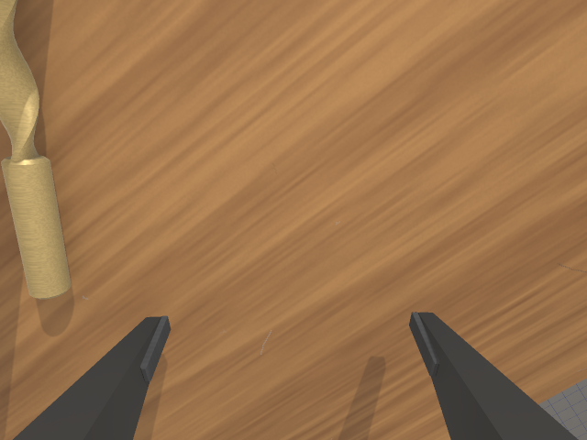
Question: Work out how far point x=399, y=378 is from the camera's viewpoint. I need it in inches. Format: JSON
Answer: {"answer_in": 5.2}

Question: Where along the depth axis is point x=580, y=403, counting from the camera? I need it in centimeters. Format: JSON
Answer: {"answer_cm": 103.3}

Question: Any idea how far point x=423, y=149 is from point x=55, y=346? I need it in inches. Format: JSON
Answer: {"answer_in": 5.5}

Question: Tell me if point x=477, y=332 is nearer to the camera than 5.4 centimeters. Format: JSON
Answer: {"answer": false}

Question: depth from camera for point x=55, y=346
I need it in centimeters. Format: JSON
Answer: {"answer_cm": 12.0}

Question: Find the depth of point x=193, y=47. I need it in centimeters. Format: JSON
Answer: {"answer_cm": 9.1}

